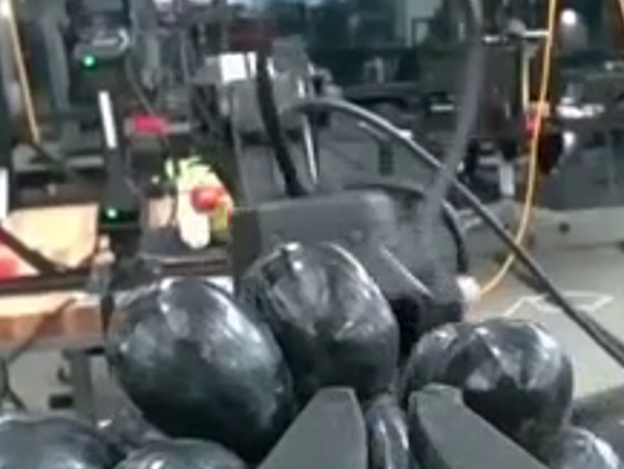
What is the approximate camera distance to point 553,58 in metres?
4.274

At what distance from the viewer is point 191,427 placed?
0.366 feet

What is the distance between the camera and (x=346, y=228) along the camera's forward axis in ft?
1.015

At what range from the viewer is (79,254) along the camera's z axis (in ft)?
5.435

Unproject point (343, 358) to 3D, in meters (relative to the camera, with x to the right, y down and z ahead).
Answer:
(0.004, 0.015, 0.116)

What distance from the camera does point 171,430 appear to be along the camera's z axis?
0.369 feet

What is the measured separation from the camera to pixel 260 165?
48.5cm

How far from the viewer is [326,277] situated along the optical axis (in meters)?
0.119

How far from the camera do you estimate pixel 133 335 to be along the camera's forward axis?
116 millimetres

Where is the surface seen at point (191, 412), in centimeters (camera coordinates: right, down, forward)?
(-1.4, 2.1, 11.1)

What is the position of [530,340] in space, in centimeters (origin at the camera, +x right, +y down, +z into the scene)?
(2.8, 1.4, 12.0)

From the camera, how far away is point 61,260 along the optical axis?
1.649 m
